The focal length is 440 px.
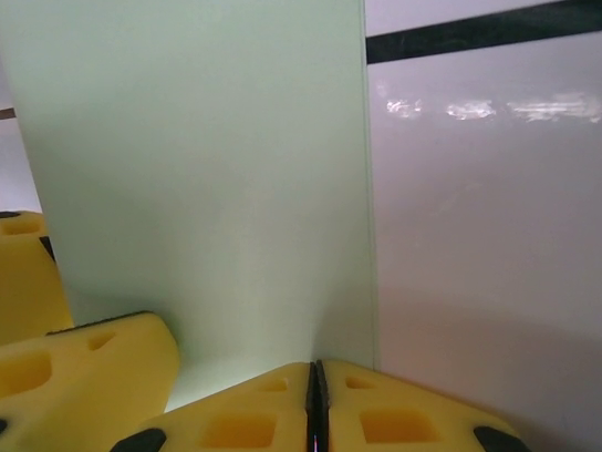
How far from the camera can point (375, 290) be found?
0.078 metres

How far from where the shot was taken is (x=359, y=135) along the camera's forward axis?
7.1cm

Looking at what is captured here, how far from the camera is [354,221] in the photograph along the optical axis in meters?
0.076

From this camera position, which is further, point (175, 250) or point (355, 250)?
point (175, 250)

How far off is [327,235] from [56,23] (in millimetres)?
74

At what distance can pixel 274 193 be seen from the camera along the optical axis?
0.084 meters

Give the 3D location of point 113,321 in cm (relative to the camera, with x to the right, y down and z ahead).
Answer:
(-4.1, 2.1, 9.6)

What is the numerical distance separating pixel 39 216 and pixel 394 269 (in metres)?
0.122

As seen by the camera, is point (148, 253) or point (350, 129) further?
point (148, 253)

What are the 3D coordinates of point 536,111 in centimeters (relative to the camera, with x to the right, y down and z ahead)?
(2.9, -1.4, 5.3)

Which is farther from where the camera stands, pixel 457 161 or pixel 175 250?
pixel 175 250

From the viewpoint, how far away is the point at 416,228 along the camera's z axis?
69 millimetres

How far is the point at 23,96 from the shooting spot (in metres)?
0.106

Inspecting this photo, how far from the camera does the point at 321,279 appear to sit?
0.277ft

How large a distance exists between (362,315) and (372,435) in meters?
0.020

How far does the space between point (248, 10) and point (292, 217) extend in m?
0.038

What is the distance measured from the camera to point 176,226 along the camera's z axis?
10.0cm

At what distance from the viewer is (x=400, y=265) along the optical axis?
7.3cm

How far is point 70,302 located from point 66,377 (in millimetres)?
52

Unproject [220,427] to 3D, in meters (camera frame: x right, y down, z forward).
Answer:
(-0.013, 0.032, 0.070)

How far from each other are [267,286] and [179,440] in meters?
0.038
